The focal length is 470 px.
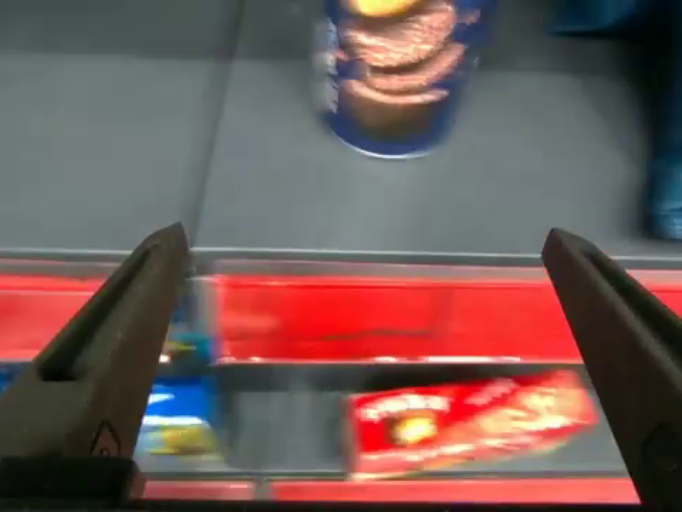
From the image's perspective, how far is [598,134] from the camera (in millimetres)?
242

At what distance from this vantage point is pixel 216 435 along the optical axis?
47.9 cm

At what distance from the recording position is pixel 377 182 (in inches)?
8.38

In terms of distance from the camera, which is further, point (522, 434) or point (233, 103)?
point (522, 434)

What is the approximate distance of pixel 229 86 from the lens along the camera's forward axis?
0.806ft

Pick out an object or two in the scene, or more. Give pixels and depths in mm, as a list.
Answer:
- blue can [404,64]: 188 mm
- red packet [472,421]: 452 mm

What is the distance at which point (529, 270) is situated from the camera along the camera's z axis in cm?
18.8

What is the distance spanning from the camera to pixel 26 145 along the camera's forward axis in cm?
20.9

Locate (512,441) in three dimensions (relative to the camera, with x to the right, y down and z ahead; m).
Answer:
(0.174, 0.189, 0.472)

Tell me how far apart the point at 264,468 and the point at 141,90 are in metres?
0.430

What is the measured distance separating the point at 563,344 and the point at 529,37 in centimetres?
20.1

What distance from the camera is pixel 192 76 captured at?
24.9cm

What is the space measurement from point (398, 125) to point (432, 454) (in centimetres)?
36.2

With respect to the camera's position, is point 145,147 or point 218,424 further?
point 218,424

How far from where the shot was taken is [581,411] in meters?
0.463

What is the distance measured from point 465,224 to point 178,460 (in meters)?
0.442

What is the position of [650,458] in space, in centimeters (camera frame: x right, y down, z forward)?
(5.5, 3.6, 8.2)

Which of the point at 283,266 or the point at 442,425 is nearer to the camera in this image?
the point at 283,266
